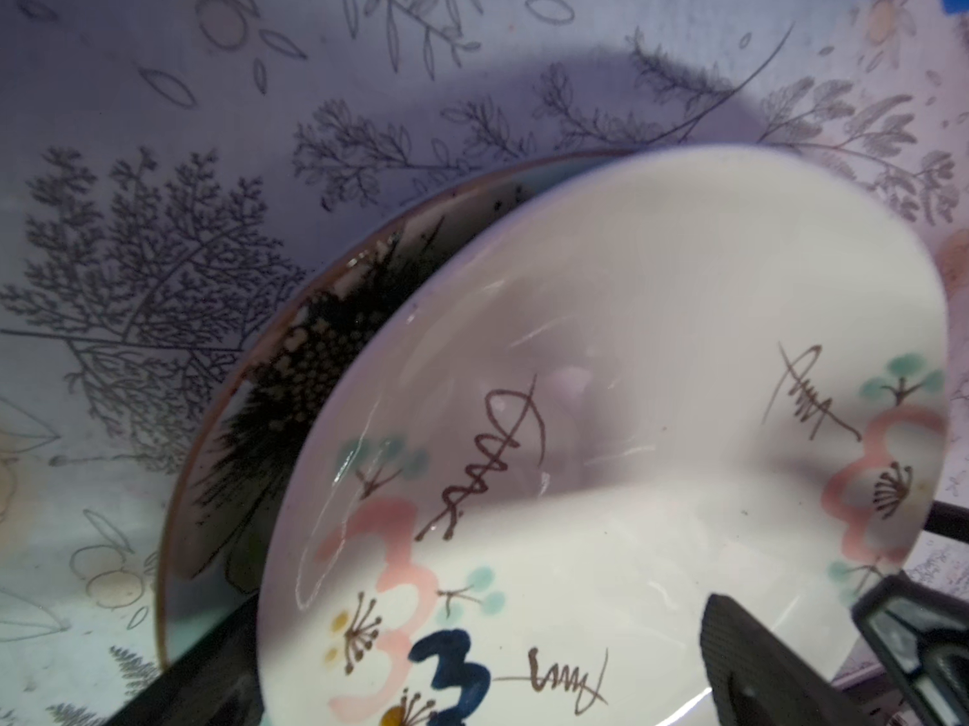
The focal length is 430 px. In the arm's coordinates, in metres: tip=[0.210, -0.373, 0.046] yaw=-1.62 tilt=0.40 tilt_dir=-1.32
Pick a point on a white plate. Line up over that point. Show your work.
White plate: pixel (638, 418)
Going straight down, the gripper lands at: (464, 565)
Gap right in the picture ≈ 0.047 m
Gap up in the picture ≈ 0.031 m
Picture right, in the arm's axes = (cos(yaw), sin(yaw)) = (cos(-1.62), sin(-1.62)) = (-0.049, -0.999)
Picture up, in the arm's axes = (-sin(yaw), cos(yaw)) = (0.999, -0.049)
Move = gap right × picture right + gap up × picture up = 0.047 × (-0.049, -0.999) + 0.031 × (0.999, -0.049) = (0.029, -0.048) m
Goal = tip + move = (0.210, -0.373) + (0.029, -0.048) = (0.239, -0.421) m
Length of the move = √(0.029² + (-0.048)²) = 0.056 m
Lined up before moving (within 0.02 m)? 0.056 ≥ 0.02, so no
